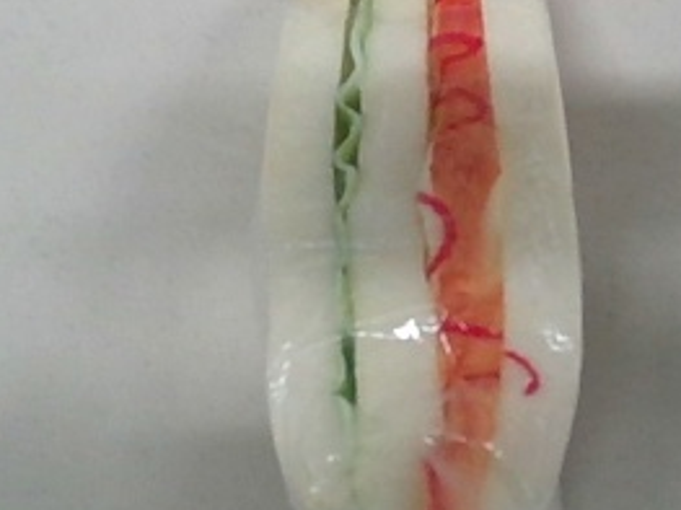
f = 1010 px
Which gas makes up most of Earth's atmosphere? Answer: Nitrogen
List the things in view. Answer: A wrapped sandwich on a pale surface
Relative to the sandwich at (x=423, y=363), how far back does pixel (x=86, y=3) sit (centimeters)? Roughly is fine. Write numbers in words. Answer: seven centimetres
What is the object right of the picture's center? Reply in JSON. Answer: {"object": "sandwich"}
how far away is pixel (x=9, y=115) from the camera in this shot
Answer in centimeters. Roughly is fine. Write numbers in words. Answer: twenty-two centimetres
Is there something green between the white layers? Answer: Yes, a thin green strip.
